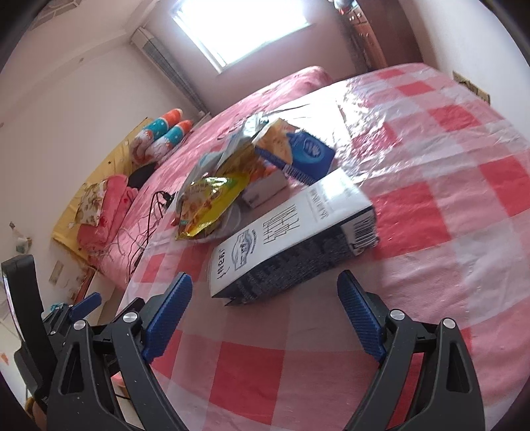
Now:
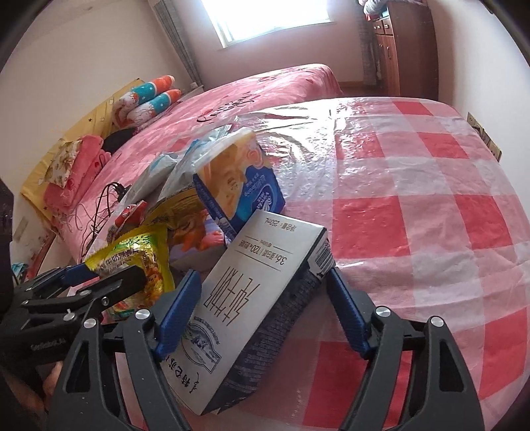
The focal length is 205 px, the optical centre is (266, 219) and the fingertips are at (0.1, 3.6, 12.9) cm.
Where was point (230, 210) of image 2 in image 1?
[288, 158]
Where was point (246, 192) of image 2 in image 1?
[294, 144]
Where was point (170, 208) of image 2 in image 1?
[236, 159]
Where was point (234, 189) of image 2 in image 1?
[283, 145]
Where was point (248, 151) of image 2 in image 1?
[284, 127]
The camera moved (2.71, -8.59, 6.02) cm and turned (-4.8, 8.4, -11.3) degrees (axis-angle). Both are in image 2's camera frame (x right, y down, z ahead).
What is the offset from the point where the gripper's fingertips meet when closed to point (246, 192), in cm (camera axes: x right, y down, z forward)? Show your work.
Same point in image 1: (294, 144)
Lens distortion: too large to triangulate
Depth ≈ 13.5 cm
Right of the camera = (x - centre x) × depth / focal length = (246 - 266) × 13.5 / 205 = -1.3 cm
Down from the camera = (y - centre y) × depth / focal length = (192 - 219) × 13.5 / 205 = -1.8 cm
From the fingertips = (right, down, depth) - fingertips = (-1.3, -1.8, 13.5) - (0.1, 3.6, 12.9) = (-1.4, -5.4, 0.6) cm
Is that point where the fingertips would close? no
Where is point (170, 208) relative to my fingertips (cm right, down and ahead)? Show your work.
Same point in image 1: (236, 159)
Lens distortion: small
Corrected for the turn = (236, 159) rotated by (4.8, -8.4, 11.3) degrees = (218, 130)
Shift in y = 130 - 208 = -78 px
Pixels from centre = 130 - 219 = -89 px
Depth = (focal length × move down - pixels from centre × move ahead) / shift = (205 × (-8.59) - (-89) × 6.02) / (-78) = (-1760.95 - (-535.78)) / (-78) = -1225.17 / (-78) = 15.7 cm
Right of the camera ≈ -8.1 cm
Down from the camera ≈ -0.9 cm
From the fingertips = (right, down, depth) - fingertips = (-8.1, -0.9, 15.7) - (0.1, 3.6, 12.9) = (-8.2, -4.5, 2.8) cm
Is that point where the fingertips would close? no
